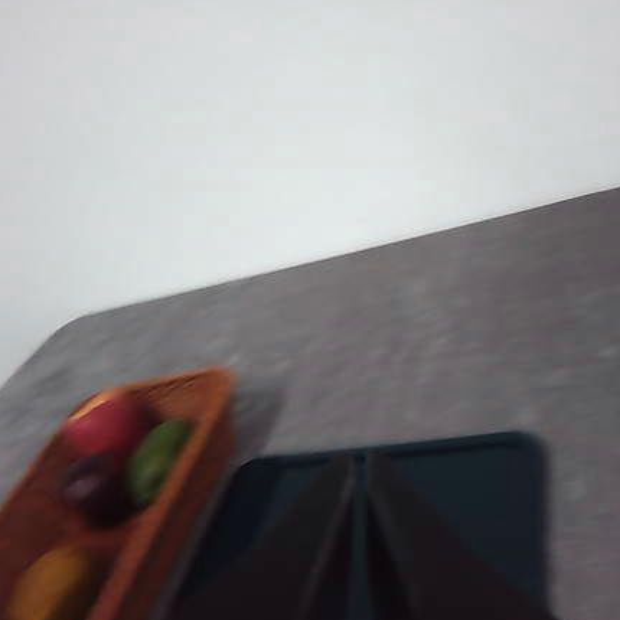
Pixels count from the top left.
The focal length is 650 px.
1. Sideways adjustment for the wifruit near (x=54, y=591), in centimeters?
left by 21.5
2. Along the gripper's pointing direction, would the wifruit near (x=54, y=591) lie beyond a 40 cm advance? Reply YES or NO.
NO
